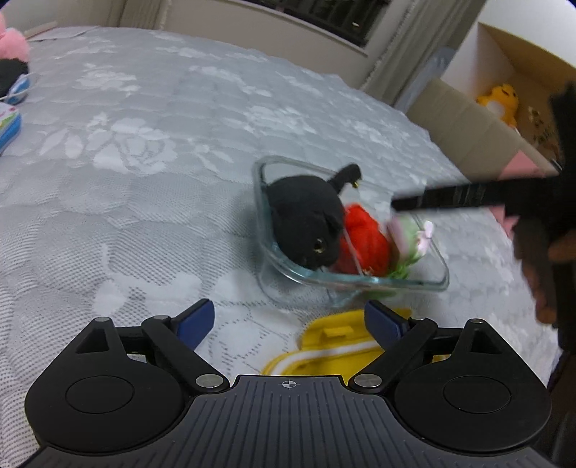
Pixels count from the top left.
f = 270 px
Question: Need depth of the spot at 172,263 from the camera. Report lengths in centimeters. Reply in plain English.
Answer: Measured from the camera, the spot at 172,263 is 18.5 centimeters away.

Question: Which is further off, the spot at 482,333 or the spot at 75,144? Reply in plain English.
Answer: Comparing the spot at 75,144 and the spot at 482,333, the more distant object is the spot at 75,144.

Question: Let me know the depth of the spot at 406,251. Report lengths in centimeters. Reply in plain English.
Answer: From the viewpoint of this photo, the spot at 406,251 is 21.6 centimeters away.

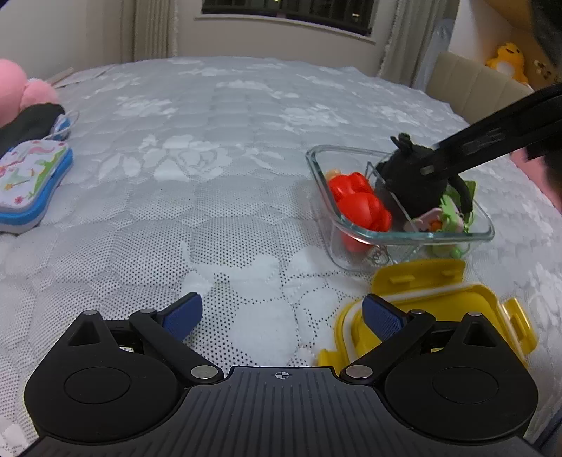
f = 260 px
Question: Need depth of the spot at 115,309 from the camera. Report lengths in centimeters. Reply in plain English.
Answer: Measured from the camera, the spot at 115,309 is 15.6 centimeters away.

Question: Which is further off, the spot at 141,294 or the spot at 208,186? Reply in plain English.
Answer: Comparing the spot at 208,186 and the spot at 141,294, the more distant object is the spot at 208,186.

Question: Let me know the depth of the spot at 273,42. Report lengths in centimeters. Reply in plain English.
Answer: From the viewpoint of this photo, the spot at 273,42 is 162.6 centimeters away.

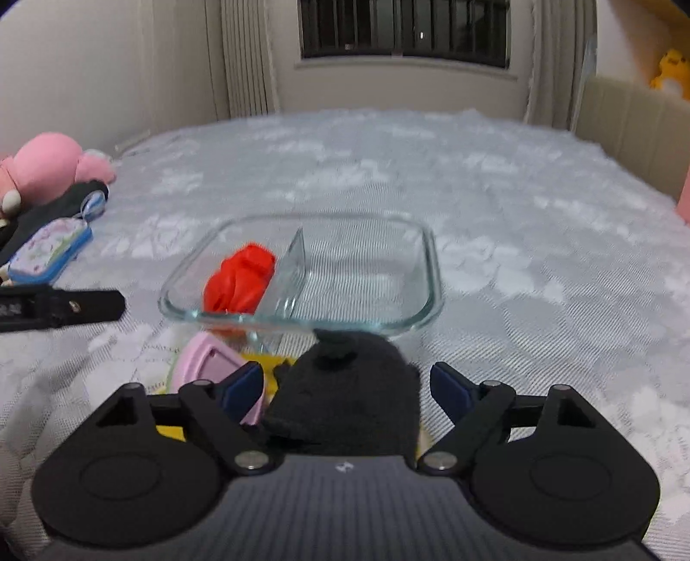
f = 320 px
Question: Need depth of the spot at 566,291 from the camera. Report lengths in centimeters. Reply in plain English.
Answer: Measured from the camera, the spot at 566,291 is 26.4 centimeters away.

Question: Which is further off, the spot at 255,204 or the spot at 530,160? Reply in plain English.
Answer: Comparing the spot at 530,160 and the spot at 255,204, the more distant object is the spot at 530,160.

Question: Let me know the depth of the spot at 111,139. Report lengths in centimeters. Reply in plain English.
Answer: From the viewpoint of this photo, the spot at 111,139 is 94.0 centimeters away.

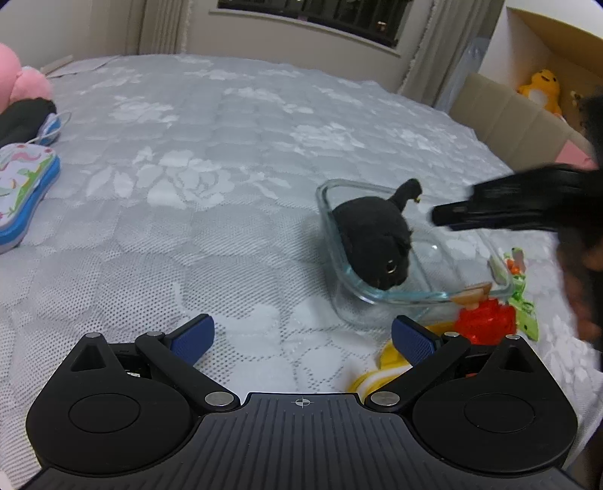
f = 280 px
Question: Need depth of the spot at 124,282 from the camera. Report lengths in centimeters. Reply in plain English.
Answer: Measured from the camera, the spot at 124,282 is 18.3 centimeters away.

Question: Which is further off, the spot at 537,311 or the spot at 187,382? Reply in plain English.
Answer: Comparing the spot at 187,382 and the spot at 537,311, the more distant object is the spot at 537,311.

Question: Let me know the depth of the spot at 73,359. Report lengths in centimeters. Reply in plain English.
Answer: From the viewpoint of this photo, the spot at 73,359 is 6.4 centimeters away.

